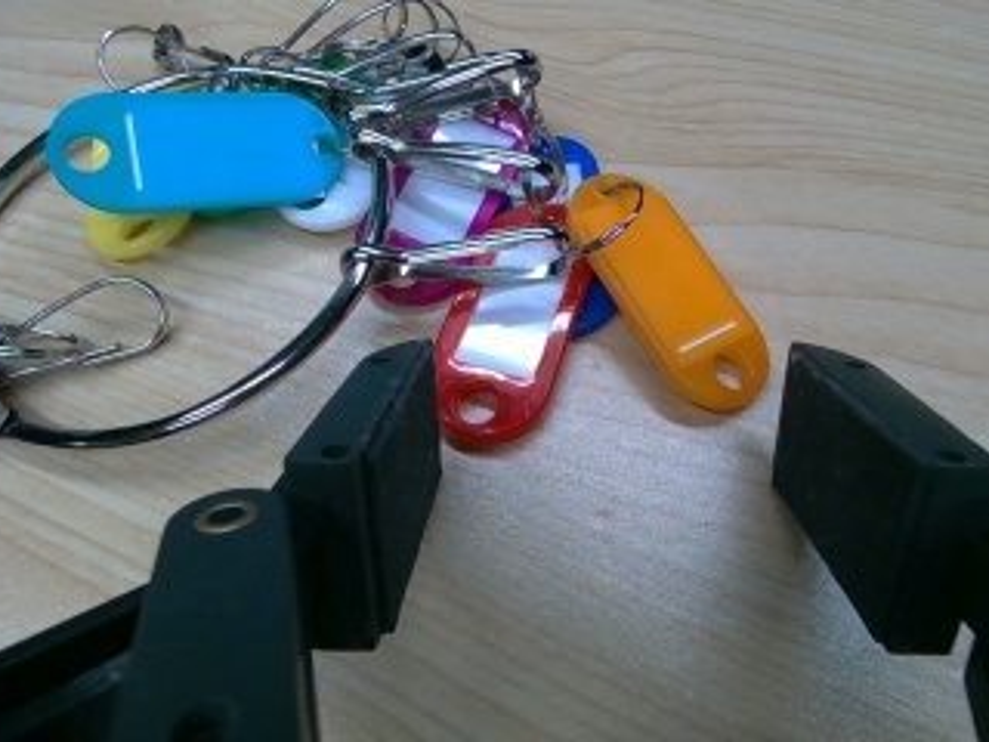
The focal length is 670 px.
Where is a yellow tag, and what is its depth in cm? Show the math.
Location: (690, 319)
Opposite edges: (591, 181), (746, 401)
Apparent size = √((746 − 591)² + (401 − 181)²) = 269 px
Actual size ≈ 4.7 cm
Depth = focal length × actual size ÷ apparent size = 670 × 4.7 ÷ 269 = 11.7 cm
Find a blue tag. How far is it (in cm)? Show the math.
Location: (208, 149)
Opposite edges: (197, 94), (197, 208)
Apparent size = 208 − 94 = 114 px
Actual size ≈ 2.1 cm
Depth = focal length × actual size ÷ apparent size = 670 × 2.1 ÷ 114 = 12.3 cm
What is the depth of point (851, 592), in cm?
7.8
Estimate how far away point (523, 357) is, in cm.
11.3
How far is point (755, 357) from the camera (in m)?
0.112
